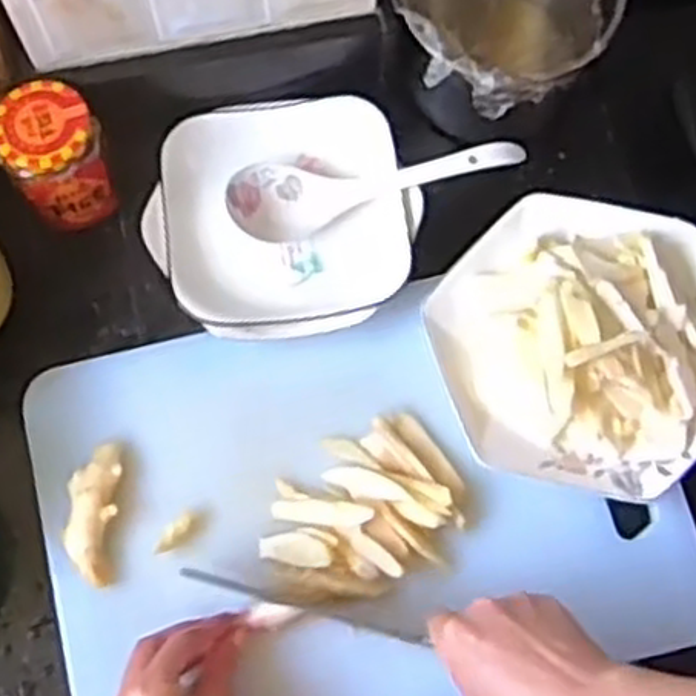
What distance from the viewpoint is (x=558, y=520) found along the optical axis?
0.71m

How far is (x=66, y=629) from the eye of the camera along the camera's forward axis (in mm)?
681

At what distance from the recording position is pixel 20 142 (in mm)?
683

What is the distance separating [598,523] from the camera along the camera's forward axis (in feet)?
2.34

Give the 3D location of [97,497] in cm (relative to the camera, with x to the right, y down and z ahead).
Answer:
(-17.1, 10.2, 68.3)

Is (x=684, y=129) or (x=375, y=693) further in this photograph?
(x=684, y=129)

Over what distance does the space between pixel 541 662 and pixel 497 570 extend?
5.58 inches

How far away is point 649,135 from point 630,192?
2.12 inches

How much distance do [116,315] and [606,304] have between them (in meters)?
0.35

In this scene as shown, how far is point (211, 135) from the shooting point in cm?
75.6

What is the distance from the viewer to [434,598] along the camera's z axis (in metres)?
0.68

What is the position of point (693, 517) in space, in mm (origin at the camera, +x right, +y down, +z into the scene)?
(237, 117, 710)

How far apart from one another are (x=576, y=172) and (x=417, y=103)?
13.5 centimetres

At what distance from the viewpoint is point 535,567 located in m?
0.70

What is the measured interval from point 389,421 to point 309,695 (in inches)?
7.59

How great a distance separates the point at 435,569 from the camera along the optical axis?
26.97 inches

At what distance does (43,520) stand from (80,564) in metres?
0.05

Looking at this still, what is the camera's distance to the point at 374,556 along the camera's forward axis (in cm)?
68.0

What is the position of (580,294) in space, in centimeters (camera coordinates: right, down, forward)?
(15.3, -3.5, 68.8)
